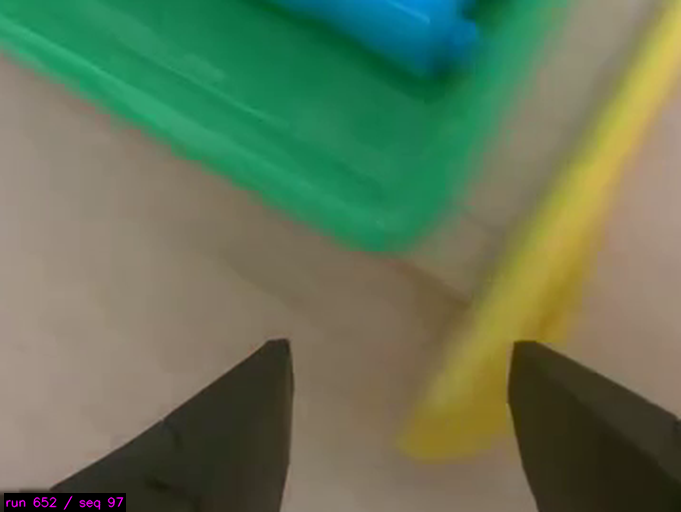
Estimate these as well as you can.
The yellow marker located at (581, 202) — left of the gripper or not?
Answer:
No.
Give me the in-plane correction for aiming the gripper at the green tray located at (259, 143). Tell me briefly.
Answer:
0.030 m left and 0.033 m up.
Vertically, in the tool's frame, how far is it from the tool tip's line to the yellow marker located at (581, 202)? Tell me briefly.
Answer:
0.024 m up relative to the gripper axis.
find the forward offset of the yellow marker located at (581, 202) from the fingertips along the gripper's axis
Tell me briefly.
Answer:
0.024 m more.
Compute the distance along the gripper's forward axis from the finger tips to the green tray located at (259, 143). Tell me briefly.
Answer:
The green tray located at (259, 143): 0.039 m.
